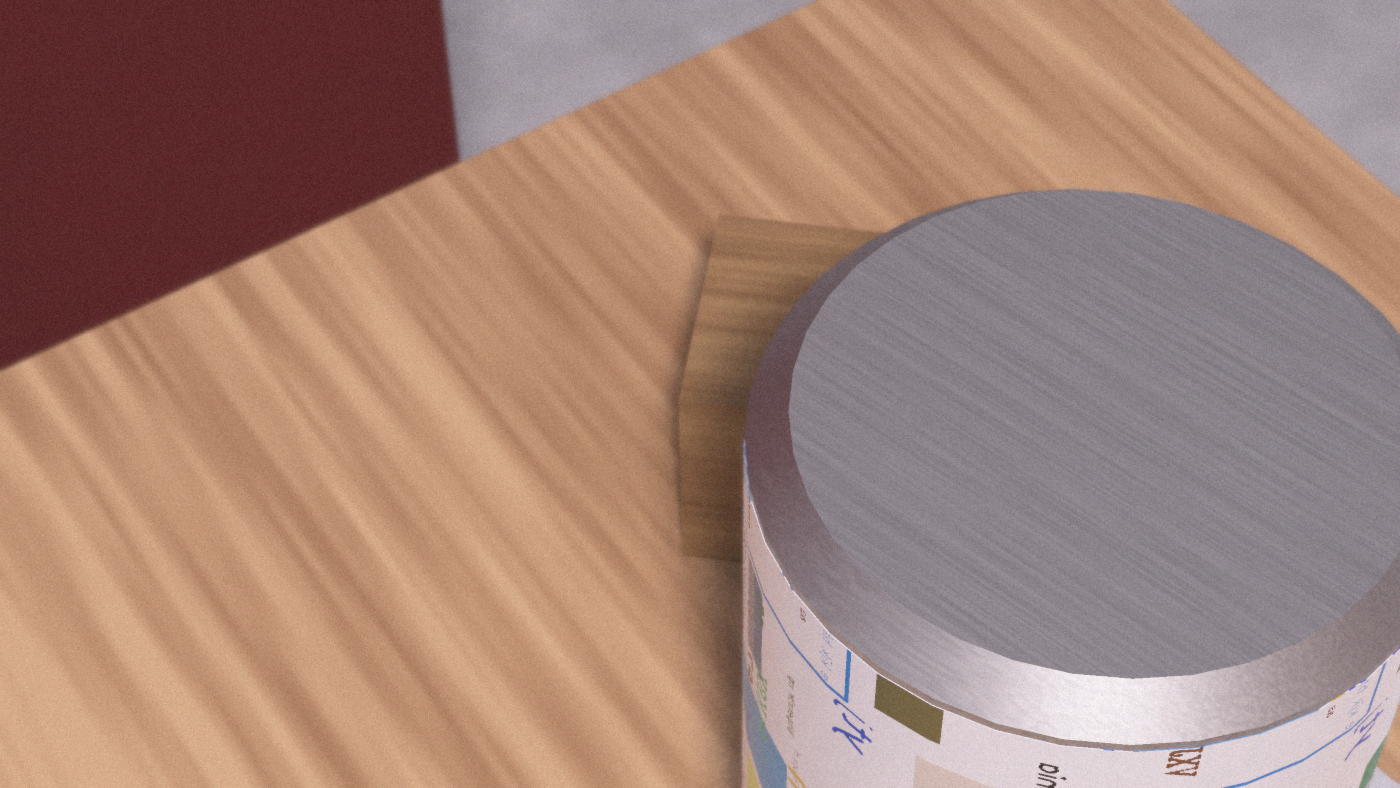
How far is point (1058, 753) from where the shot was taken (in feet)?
0.714

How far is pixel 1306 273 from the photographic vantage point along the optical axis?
0.803 ft

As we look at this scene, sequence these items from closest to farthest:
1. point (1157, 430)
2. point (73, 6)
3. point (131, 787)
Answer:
point (1157, 430) → point (131, 787) → point (73, 6)

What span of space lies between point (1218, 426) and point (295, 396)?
0.646 ft

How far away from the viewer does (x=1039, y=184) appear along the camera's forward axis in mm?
424

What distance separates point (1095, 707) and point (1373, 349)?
48 millimetres

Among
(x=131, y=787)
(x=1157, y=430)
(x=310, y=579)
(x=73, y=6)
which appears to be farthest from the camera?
(x=73, y=6)

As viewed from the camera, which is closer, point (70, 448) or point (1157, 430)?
point (1157, 430)

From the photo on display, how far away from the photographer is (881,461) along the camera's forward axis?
0.230m

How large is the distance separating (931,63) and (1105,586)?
23.4 centimetres

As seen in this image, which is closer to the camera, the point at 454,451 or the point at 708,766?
the point at 708,766

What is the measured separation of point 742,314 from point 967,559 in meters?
0.138

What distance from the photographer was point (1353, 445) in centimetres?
23.1

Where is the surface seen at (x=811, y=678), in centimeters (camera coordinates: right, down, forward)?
(1.0, 2.6, 23.3)

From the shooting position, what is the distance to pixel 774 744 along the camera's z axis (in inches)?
9.91

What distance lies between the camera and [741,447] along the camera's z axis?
0.354 meters

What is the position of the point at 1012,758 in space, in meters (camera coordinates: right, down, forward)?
(0.027, 0.032, 0.220)

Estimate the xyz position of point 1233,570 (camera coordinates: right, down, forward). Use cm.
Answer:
(4.7, 1.5, 22.2)

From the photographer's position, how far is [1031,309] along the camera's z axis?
0.242m

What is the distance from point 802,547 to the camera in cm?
22.7

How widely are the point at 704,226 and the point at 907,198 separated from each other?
3.4 cm

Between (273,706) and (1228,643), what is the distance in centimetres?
17.8
